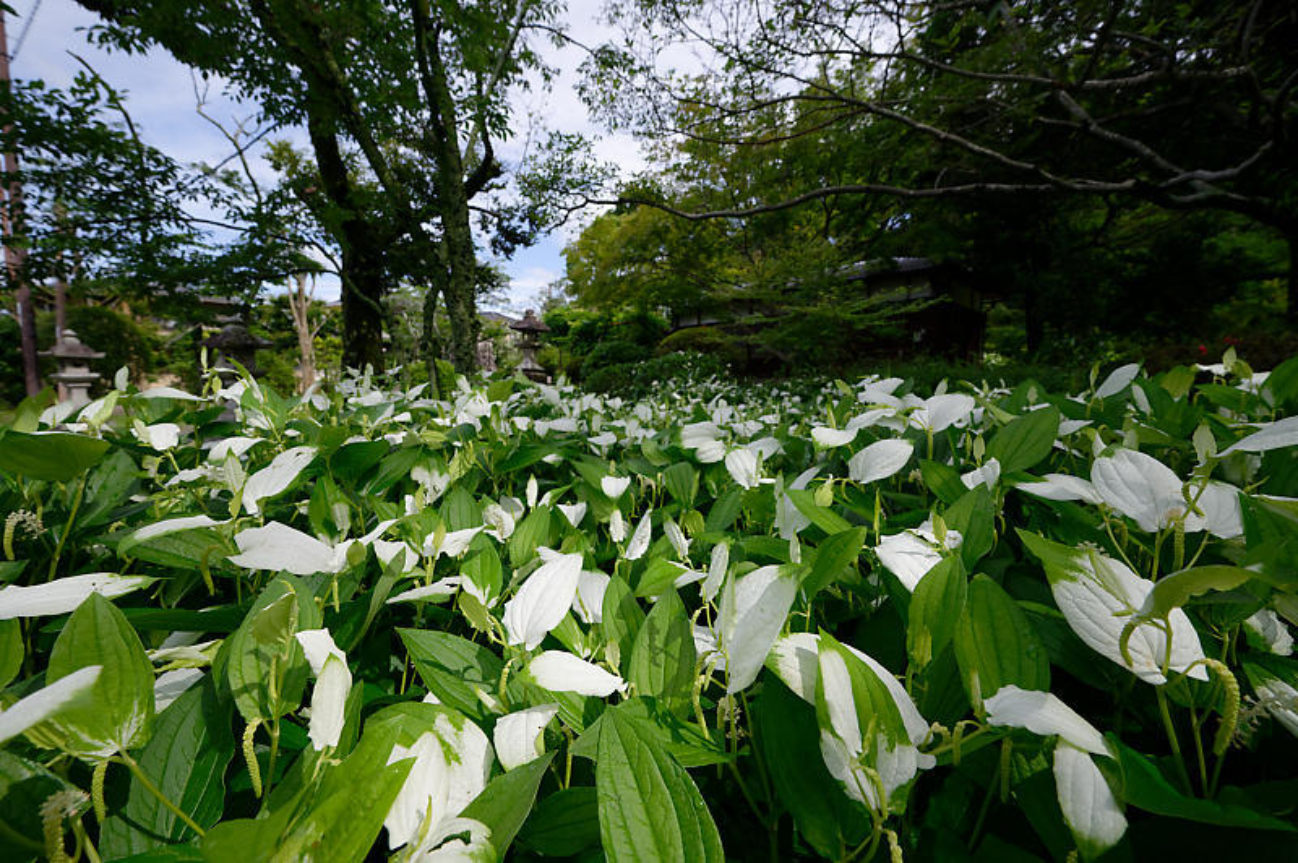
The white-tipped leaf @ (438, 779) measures 57mm across.
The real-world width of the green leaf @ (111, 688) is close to 64mm.
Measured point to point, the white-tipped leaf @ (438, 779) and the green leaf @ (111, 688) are 208mm apart.
